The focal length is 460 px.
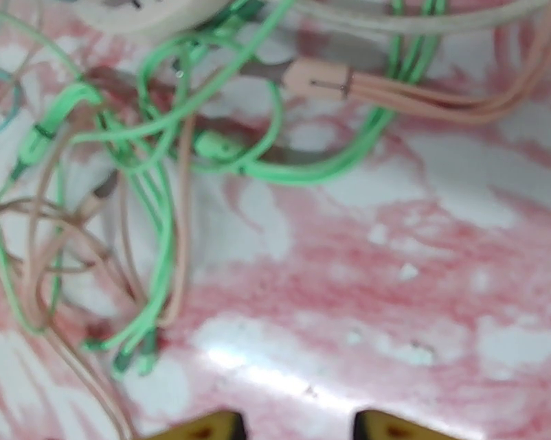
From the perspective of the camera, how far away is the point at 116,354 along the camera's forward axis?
0.229m

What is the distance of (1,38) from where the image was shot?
0.251 meters

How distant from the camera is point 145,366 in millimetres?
224

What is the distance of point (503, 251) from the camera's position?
16.3 centimetres

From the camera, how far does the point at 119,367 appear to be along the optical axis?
0.751 feet

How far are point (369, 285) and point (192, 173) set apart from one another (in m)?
0.092

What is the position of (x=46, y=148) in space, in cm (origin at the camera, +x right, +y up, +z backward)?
(-13.2, 4.0, -23.7)

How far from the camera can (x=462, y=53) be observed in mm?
161

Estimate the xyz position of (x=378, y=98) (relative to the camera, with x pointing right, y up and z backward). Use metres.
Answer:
(0.037, 0.044, -0.161)

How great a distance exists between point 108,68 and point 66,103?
0.099 ft

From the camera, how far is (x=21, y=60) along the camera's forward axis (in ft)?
0.798

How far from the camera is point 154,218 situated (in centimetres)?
21.3

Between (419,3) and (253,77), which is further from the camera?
(253,77)

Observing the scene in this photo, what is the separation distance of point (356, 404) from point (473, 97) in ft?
0.455

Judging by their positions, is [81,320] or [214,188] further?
[81,320]

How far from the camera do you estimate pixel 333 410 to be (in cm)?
19.4

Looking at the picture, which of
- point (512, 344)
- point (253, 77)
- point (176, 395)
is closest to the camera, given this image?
point (512, 344)

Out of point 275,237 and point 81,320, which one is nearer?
point 275,237

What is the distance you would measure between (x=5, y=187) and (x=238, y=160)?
0.557 feet

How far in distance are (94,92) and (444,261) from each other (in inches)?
7.18

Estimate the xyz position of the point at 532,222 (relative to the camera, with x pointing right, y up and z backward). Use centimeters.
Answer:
(9.9, -0.1, -15.8)

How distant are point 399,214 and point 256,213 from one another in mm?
60

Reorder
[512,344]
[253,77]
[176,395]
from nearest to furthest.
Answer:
[512,344] < [253,77] < [176,395]
